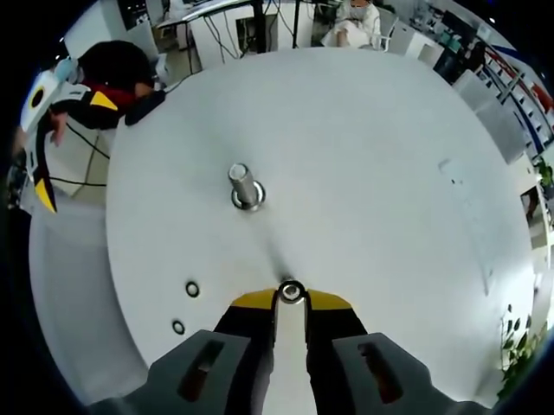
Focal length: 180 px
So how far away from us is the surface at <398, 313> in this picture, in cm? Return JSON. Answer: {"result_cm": 16.7}
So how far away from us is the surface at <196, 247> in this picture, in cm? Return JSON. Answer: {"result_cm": 19.3}
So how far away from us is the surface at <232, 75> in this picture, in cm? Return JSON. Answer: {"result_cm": 29.9}
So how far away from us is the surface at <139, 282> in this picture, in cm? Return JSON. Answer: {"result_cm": 17.5}
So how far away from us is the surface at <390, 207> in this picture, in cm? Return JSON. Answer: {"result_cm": 20.9}
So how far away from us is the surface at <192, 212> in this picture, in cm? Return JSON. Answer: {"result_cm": 20.6}
